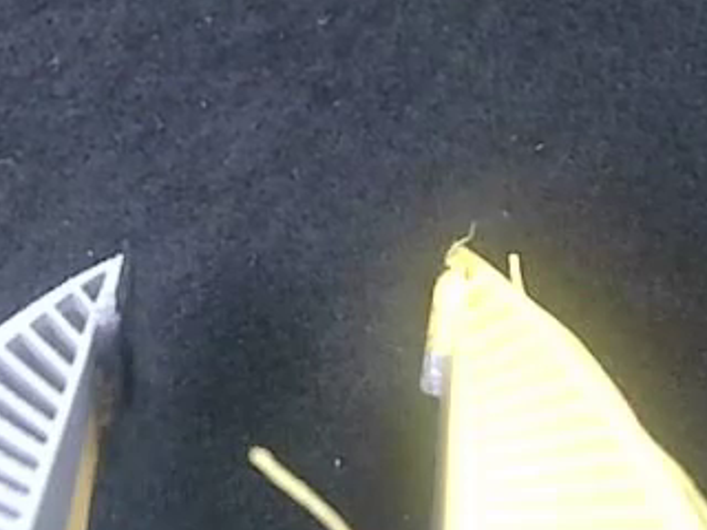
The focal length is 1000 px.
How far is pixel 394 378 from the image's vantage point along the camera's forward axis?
15.8 centimetres

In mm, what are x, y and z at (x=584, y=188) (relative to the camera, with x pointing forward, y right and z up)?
(167, 37, 13)

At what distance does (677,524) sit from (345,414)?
0.232 feet

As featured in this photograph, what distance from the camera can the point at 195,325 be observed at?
15.2cm

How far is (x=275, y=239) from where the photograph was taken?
0.511 feet

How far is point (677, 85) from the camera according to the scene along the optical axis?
0.566 ft

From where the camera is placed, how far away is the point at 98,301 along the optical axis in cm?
11.2

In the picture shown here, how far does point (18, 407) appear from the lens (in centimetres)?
9.4

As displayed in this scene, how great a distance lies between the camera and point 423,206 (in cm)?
16.1

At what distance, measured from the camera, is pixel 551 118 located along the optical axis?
0.167 m

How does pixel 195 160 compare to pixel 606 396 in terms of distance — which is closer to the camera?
pixel 606 396

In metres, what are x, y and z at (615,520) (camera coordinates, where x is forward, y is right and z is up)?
(0.092, 0.022, -0.021)

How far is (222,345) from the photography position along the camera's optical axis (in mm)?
153

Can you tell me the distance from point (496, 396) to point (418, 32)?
0.075m

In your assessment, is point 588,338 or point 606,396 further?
point 588,338

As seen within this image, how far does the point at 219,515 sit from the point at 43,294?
4.1 cm

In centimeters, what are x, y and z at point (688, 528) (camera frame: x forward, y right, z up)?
(9.0, 2.7, -2.2)

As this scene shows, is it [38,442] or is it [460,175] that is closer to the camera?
[38,442]

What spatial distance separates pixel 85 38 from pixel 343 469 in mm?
77

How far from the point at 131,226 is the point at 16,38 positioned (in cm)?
3.5
